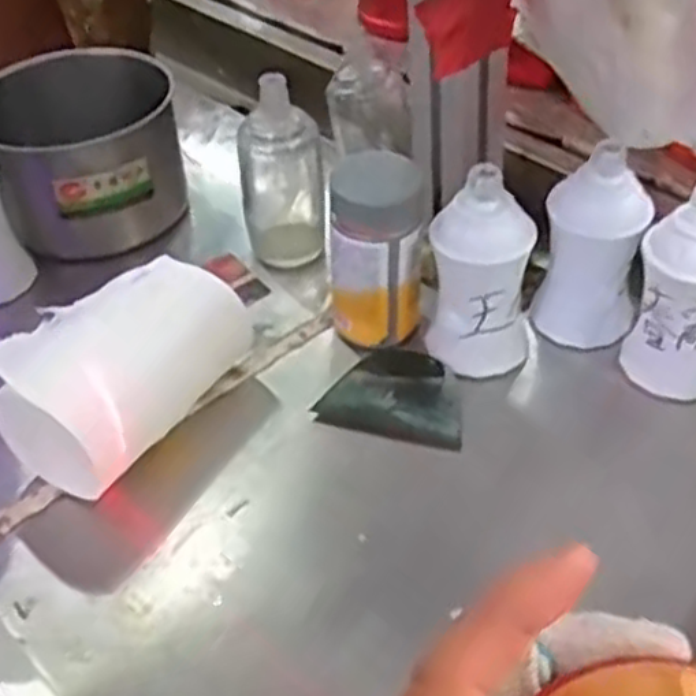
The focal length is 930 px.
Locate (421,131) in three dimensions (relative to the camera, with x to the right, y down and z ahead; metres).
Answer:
(0.044, -0.129, 0.556)

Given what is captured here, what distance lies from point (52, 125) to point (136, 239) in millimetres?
108

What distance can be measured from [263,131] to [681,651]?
1.410 ft

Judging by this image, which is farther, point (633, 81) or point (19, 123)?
point (19, 123)

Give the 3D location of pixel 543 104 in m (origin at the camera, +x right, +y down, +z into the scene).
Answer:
(0.143, -0.178, 0.681)

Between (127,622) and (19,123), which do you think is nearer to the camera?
(127,622)

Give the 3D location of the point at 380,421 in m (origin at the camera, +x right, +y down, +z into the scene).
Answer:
(0.018, 0.041, 0.514)

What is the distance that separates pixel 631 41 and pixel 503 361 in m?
0.192

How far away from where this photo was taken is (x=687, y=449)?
0.543m

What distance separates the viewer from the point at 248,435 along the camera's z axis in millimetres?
522

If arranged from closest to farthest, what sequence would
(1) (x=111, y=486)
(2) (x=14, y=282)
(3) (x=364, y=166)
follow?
(1) (x=111, y=486)
(3) (x=364, y=166)
(2) (x=14, y=282)

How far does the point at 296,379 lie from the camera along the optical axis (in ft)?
1.813

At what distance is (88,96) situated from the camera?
65.8 centimetres

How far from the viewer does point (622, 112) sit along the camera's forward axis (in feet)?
1.501

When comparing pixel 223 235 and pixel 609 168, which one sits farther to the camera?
pixel 223 235

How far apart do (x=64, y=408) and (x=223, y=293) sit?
110 mm

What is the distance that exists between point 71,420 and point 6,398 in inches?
1.47

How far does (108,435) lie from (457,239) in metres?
0.208

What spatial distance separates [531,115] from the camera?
0.685 meters

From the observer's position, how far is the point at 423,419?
508 mm

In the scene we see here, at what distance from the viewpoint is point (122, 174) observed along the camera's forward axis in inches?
23.94

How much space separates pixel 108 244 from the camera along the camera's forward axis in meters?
0.641

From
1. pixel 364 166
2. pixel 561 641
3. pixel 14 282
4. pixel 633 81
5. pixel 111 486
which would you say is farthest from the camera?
pixel 14 282
